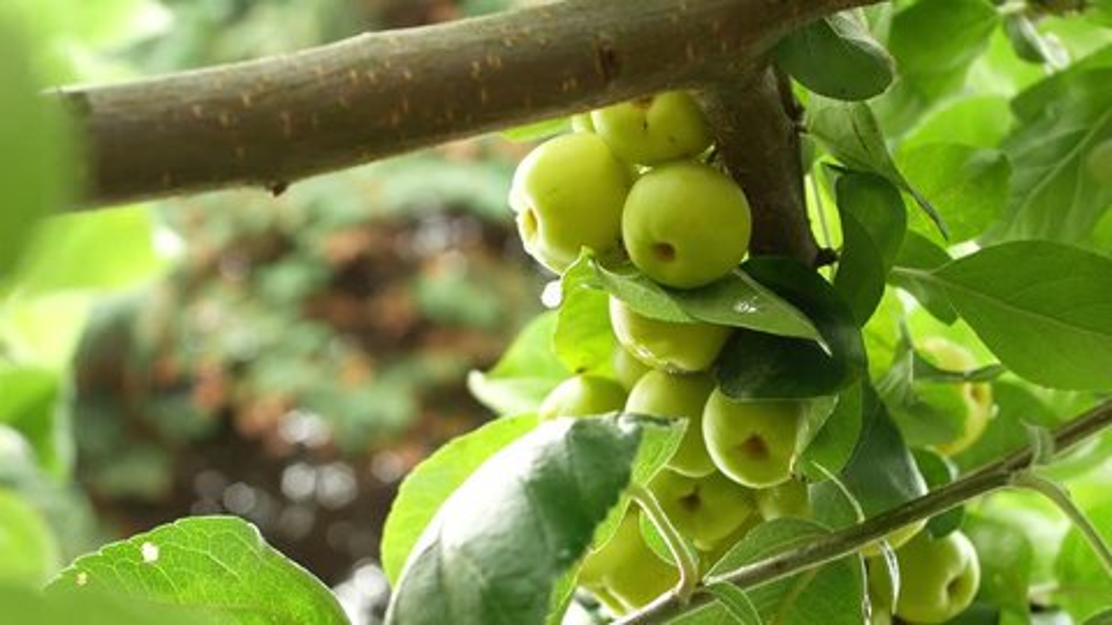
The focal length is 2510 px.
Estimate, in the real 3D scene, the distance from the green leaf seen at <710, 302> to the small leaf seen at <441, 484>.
approximately 5.3 inches

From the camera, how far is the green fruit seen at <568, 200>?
approximately 26.7 inches

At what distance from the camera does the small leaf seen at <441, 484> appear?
approximately 30.0 inches

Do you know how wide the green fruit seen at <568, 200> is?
approximately 1.5 inches

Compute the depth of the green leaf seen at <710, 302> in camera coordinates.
approximately 26.1 inches

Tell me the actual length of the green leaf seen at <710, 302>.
approximately 2.3 inches

